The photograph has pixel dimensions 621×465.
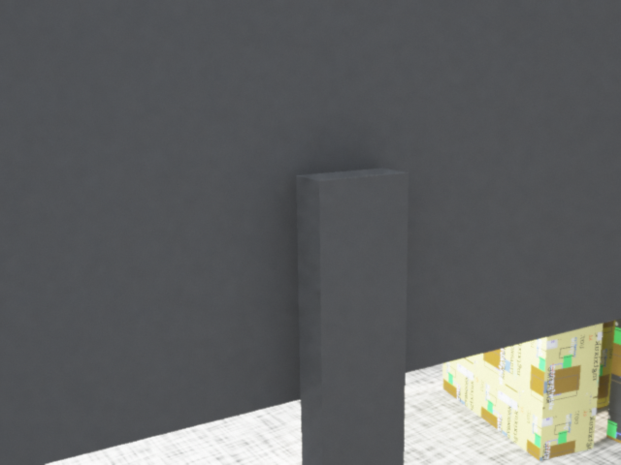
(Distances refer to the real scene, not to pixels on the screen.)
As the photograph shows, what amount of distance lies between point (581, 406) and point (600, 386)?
0.090m

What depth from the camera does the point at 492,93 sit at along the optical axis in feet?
1.426

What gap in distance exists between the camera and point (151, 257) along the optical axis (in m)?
0.349

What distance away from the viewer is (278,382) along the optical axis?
39.8 cm

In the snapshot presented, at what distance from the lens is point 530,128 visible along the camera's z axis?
1.493 ft

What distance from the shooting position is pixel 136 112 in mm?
333

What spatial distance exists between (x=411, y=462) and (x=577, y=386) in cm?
15.9

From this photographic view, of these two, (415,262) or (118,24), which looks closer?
(118,24)

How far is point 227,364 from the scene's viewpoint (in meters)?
0.380

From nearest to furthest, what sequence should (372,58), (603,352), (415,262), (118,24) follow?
1. (118,24)
2. (372,58)
3. (415,262)
4. (603,352)

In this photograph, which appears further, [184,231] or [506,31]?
[506,31]

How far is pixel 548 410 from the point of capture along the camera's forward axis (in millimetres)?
613

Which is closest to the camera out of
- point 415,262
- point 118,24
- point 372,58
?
point 118,24

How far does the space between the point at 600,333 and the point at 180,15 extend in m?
0.461

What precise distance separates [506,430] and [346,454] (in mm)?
318

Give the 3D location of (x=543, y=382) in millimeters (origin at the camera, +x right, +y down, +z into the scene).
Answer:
(198, 127, 605)

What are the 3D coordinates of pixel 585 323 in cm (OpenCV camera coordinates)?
(19.9, 6.6, 51.6)

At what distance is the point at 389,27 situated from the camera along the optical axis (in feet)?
1.283

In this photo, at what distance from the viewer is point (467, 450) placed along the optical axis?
0.641m

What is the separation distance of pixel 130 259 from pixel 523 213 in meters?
0.258

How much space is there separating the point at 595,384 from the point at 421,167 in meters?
0.327

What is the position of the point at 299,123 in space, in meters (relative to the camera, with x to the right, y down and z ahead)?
(-0.006, -0.058, 0.375)
